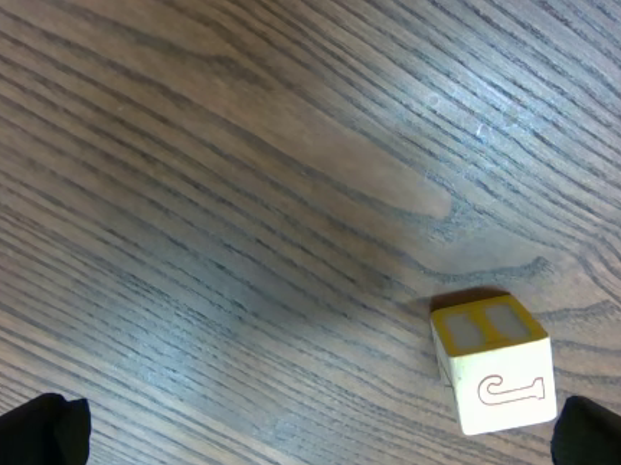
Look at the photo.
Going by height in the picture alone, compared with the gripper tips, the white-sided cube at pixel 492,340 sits higher.
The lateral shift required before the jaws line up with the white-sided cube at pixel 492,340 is 58mm right.
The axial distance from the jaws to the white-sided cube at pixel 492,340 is 46mm.
